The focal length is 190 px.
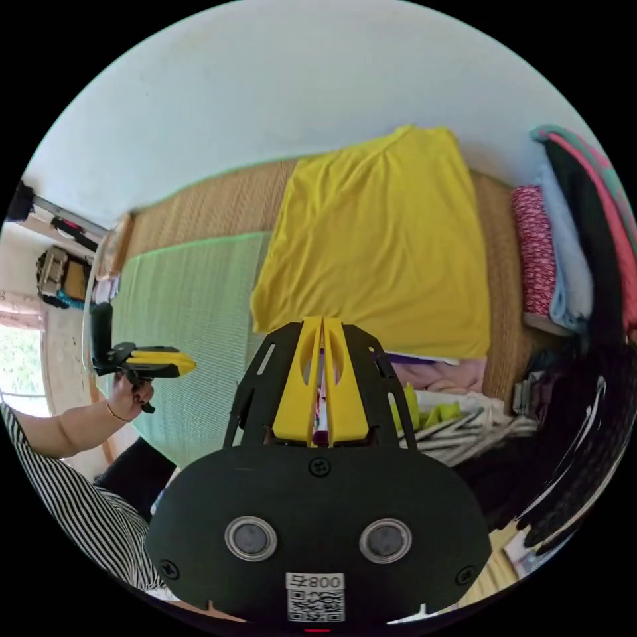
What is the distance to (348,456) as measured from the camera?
4.8 centimetres
